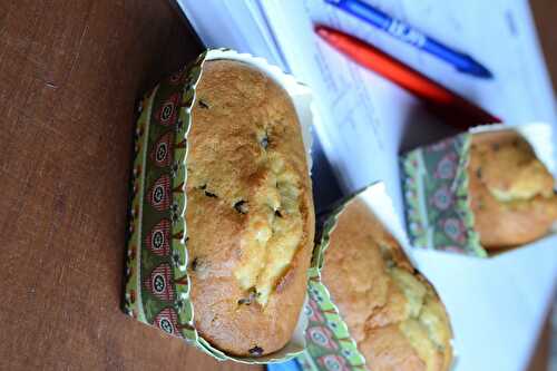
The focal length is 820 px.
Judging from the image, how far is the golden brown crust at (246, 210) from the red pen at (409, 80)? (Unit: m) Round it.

Looks like 0.16 metres.

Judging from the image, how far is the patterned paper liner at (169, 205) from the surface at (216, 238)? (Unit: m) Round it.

Looks like 0.02 metres.

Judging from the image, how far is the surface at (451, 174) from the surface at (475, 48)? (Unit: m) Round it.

Looks like 0.10 metres.

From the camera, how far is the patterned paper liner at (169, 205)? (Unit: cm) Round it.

27 centimetres.

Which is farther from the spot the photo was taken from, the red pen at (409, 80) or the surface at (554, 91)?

The surface at (554, 91) lies farther out.

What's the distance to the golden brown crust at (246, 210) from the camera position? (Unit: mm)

278 millimetres from the camera.

